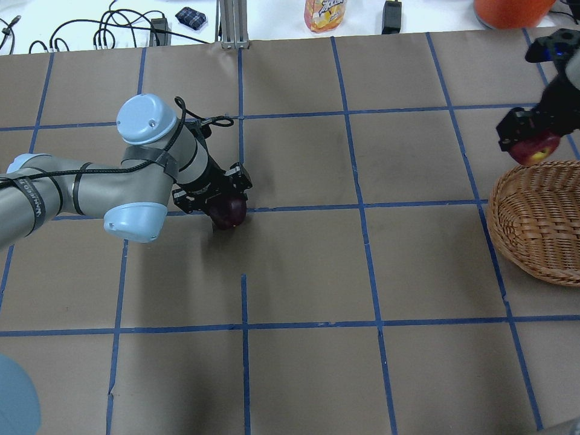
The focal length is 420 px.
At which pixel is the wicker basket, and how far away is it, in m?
(557, 220), 0.821 m
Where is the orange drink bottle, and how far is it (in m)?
(319, 16), 1.146 m
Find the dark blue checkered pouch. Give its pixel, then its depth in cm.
(189, 17), 121.1 cm
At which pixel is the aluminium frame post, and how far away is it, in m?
(234, 33), 1.026 m
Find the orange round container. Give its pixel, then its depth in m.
(493, 14), 1.113 m
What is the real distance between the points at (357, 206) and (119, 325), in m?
0.53
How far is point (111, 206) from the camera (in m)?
0.55
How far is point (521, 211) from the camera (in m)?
0.83
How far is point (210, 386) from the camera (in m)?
0.74
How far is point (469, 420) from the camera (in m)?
0.70
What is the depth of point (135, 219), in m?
0.54
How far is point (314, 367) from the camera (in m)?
0.75
